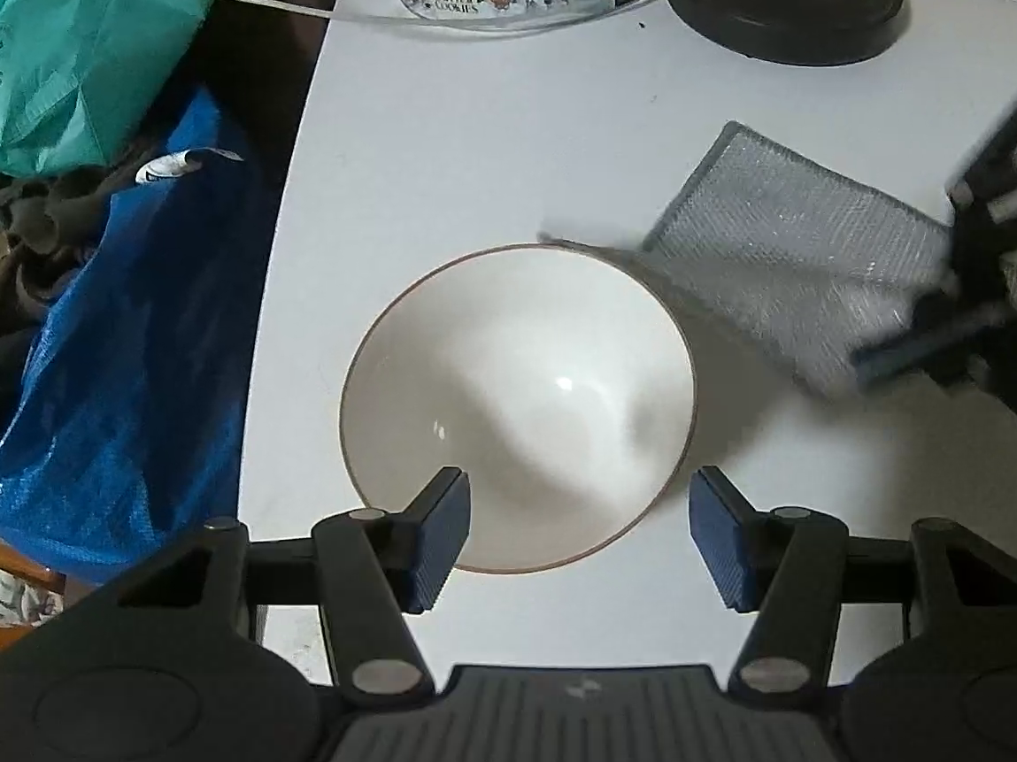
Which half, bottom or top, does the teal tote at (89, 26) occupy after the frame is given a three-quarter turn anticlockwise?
Top
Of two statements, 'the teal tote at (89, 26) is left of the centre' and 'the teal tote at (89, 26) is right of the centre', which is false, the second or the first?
The second
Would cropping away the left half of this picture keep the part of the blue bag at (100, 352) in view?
No
